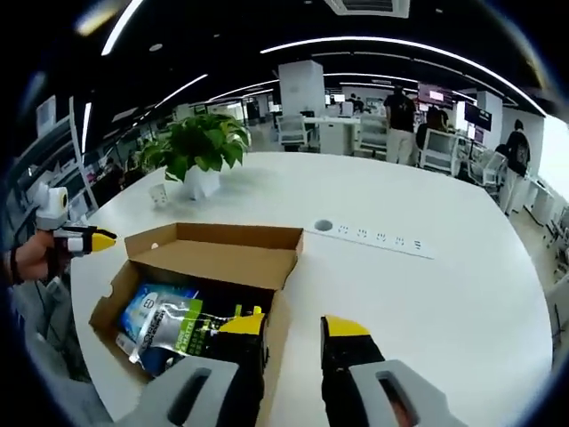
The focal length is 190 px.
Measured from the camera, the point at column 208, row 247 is 33.6 cm away.
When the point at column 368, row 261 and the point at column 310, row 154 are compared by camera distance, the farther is the point at column 310, row 154.
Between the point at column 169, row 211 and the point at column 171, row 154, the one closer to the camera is the point at column 171, row 154.
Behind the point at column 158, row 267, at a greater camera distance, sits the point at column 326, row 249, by 13.3 cm.
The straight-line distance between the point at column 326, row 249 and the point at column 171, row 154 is 50.3 cm.
